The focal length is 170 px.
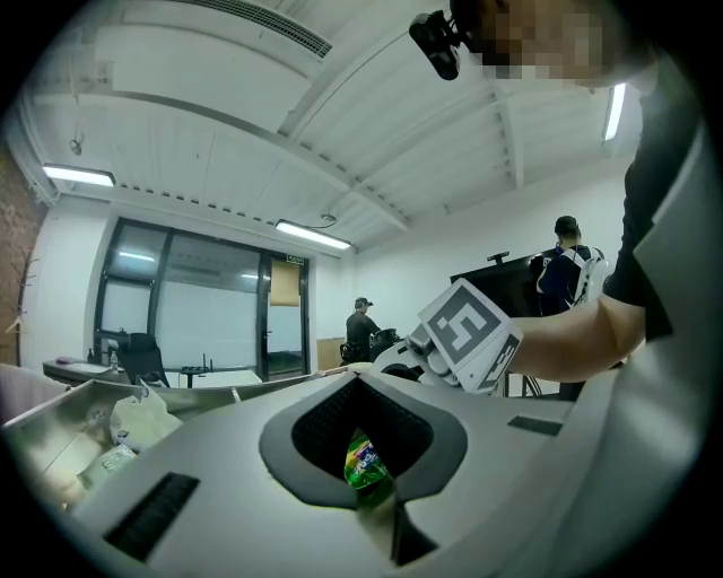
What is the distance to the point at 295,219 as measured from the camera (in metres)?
2.618

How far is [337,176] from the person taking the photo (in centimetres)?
176.6

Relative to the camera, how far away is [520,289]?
148.9cm

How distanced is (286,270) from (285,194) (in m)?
1.400

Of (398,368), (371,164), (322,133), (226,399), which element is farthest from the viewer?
(371,164)

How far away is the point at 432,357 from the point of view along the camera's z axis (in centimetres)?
14.7

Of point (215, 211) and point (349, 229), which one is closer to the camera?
point (215, 211)

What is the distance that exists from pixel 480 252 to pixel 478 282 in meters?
0.642

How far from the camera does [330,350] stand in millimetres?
3012

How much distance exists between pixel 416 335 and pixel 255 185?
2529mm

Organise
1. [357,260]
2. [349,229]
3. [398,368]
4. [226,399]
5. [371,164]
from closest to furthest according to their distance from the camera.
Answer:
[398,368]
[226,399]
[371,164]
[349,229]
[357,260]

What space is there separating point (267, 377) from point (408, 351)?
121.74 inches

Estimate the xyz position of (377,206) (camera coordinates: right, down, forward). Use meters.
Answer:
(0.232, -1.182, 2.292)

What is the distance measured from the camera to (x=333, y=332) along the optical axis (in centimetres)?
320.1

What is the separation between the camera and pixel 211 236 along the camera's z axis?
216.3cm

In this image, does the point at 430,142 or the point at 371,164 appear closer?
the point at 430,142

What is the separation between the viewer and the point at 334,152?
62.09 inches

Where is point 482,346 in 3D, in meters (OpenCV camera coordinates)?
(0.087, 0.042, 0.104)

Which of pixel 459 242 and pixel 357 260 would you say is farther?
pixel 357 260

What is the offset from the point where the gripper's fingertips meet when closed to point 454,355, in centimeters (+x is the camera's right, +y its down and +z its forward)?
(6.5, -0.1, 0.9)

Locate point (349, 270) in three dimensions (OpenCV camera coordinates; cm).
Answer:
(-25.7, -38.9, 362.5)

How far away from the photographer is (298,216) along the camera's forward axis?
2544mm

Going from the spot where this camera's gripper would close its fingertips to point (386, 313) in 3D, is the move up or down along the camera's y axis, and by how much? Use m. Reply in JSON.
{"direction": "down", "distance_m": 0.396}

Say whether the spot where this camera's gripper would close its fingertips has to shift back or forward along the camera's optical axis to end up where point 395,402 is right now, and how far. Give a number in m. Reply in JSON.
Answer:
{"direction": "back", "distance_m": 0.039}

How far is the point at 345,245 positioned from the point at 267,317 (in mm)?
1772

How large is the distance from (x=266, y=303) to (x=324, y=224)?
5.592 ft

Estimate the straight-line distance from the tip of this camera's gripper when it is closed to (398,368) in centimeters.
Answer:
8.7
